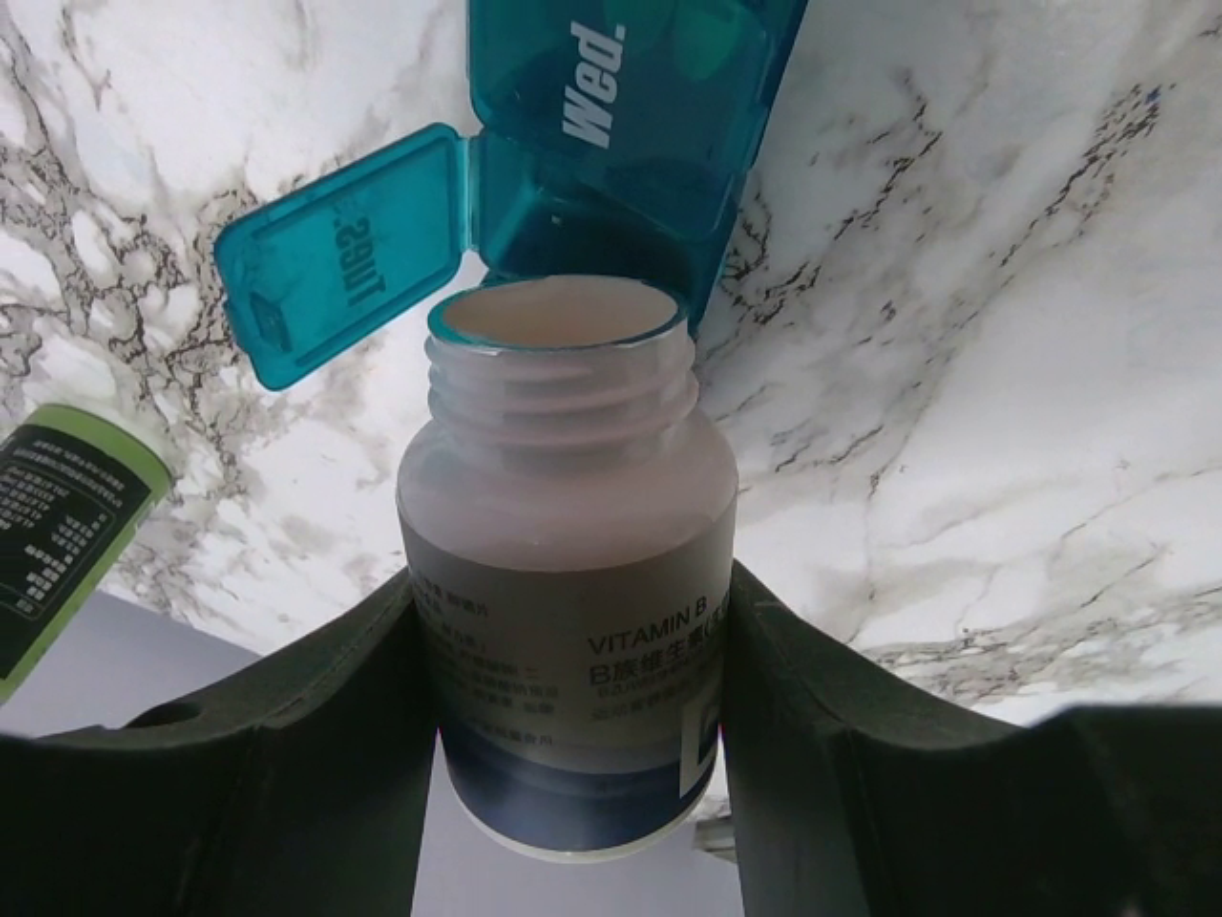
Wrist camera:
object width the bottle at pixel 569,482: 45 millimeters
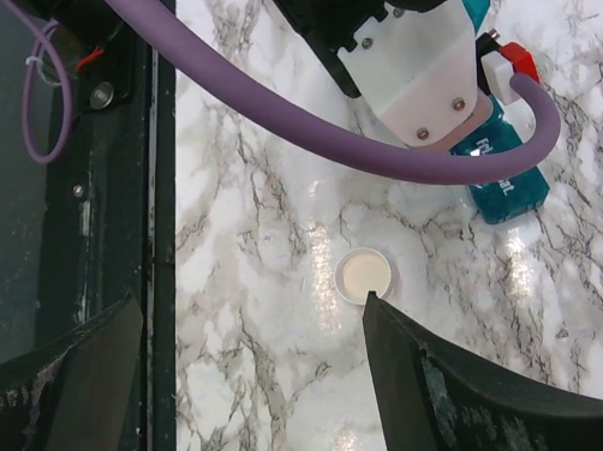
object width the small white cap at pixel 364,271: 39 millimeters
